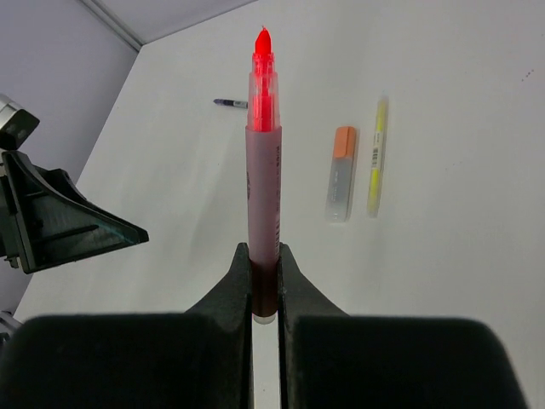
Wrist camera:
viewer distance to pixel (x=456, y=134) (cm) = 33
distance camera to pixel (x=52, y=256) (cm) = 28
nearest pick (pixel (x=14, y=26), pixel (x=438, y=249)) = pixel (x=438, y=249)
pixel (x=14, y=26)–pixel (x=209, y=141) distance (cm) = 54
